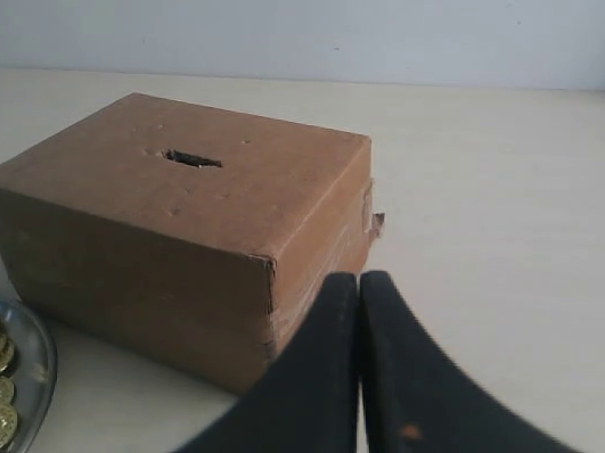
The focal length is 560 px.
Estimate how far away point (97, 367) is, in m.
0.340
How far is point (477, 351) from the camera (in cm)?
34.4
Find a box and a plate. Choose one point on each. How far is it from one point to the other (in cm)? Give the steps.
Box: at (177, 230), depth ≈ 28.1 cm
Plate: at (33, 370), depth ≈ 33.0 cm
Difference in the image plane ≈ 13.1 cm
Depth difference = 33.0 − 28.1 = 4.9 cm
Total distance = √(difference in the image plane² + depth difference²) = √(13.1² + 4.9²) = 14.0 cm
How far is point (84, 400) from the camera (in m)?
0.319
